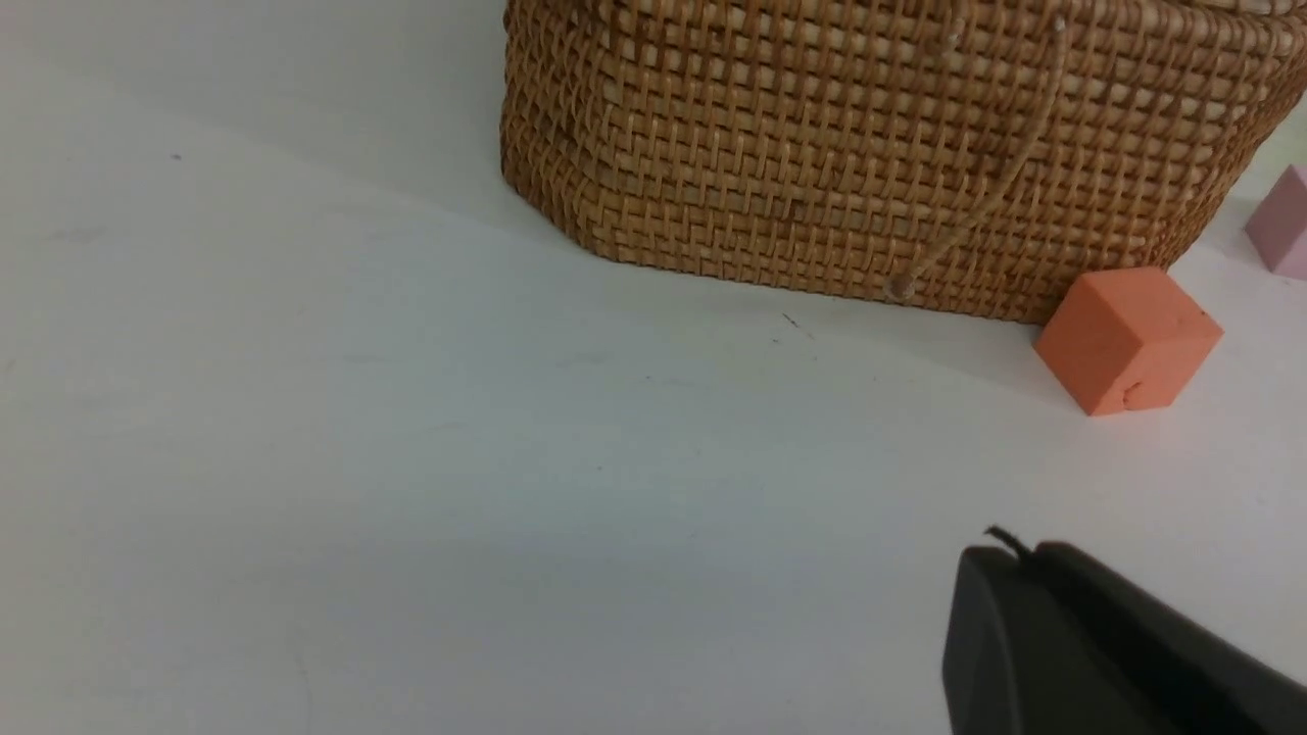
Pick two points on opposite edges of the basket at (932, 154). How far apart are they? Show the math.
Physical size: about 23.8 cm
Opposite edges: (501, 161), (1248, 161)
Apparent size = 1248 - 501 = 747 px
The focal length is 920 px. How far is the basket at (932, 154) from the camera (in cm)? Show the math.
Distance from the camera = focal length * physical size / apparent size = 920 * 23.8 / 747 = 29.3 cm
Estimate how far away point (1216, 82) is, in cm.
25.3
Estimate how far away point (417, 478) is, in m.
0.23
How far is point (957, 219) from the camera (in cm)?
28.5
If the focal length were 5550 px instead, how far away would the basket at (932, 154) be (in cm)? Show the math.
Distance from the camera = focal length * physical size / apparent size = 5550 * 23.8 / 747 = 176.8 cm
